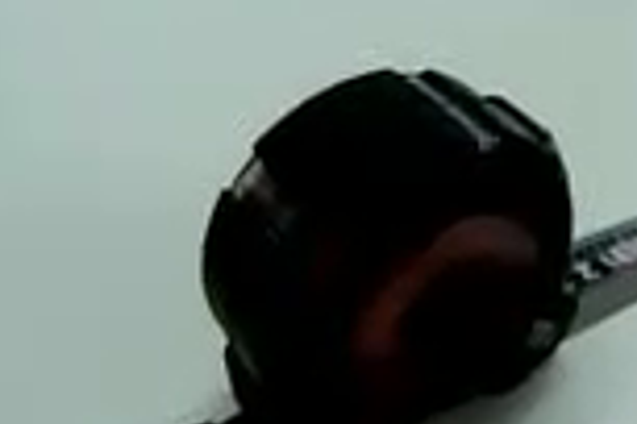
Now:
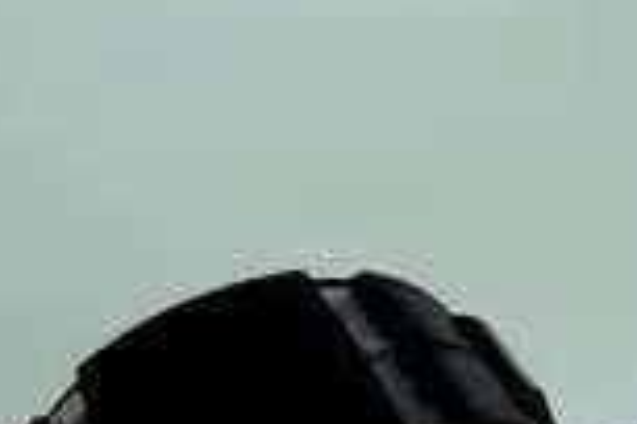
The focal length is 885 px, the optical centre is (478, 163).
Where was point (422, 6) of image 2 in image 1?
out of view
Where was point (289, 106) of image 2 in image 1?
[314, 30]
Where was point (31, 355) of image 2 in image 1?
[152, 226]
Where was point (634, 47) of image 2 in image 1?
out of view
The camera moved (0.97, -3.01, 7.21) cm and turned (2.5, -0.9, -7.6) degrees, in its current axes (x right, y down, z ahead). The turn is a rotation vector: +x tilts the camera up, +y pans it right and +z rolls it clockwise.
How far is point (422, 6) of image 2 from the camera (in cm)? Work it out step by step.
Match in image 1: out of view, so can't triangulate
Estimated depth ≈ 41.5 cm
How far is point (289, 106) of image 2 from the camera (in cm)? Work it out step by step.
Match in image 1: (314, 30)
Lens distortion: small
With the camera's turn undone = (314, 30) rotated by (-2.5, 0.9, 7.6) degrees = (346, 50)
Disparity in x = 346 - 289 = 57 px
Pixels from centre = 346 - 478 = -132 px
Depth = (focal length × move right - pixels from centre × move ahead) / disparity = (885 × 0.97 - (-132) × 7.21) / 57 = (858.45 - (-951.72)) / 57 = 1810.17 / 57 = 31.8 cm
